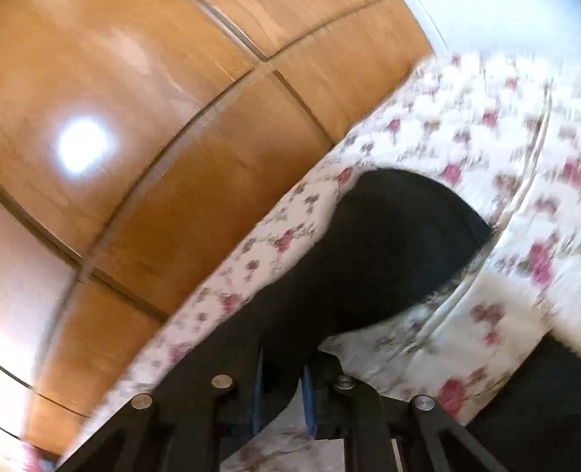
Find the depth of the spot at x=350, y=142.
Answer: 33.5cm
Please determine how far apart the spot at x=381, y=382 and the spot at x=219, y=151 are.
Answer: 31.9cm
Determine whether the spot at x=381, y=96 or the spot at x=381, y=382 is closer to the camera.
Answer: the spot at x=381, y=382
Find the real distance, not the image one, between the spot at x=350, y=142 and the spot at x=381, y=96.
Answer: 16.1cm
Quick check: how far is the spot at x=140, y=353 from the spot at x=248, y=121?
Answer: 41.6cm
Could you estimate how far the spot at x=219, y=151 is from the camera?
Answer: 33.0cm
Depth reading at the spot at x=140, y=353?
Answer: 37.1cm
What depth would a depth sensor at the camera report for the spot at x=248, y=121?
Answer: 33.2cm
